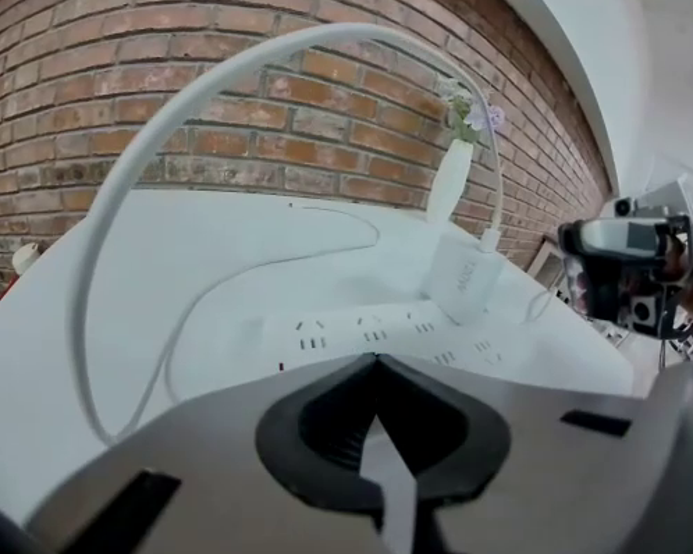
* **the point at (394,290) depth estimate:** 0.25 m.
* **depth order the point at (405,231) vs the point at (548,234) - farther:** The point at (548,234).
* **range the point at (548,234) to the point at (487,217):** 0.77 m.
* **depth offset the point at (487,217) relative to the point at (224,142):** 0.34 m.
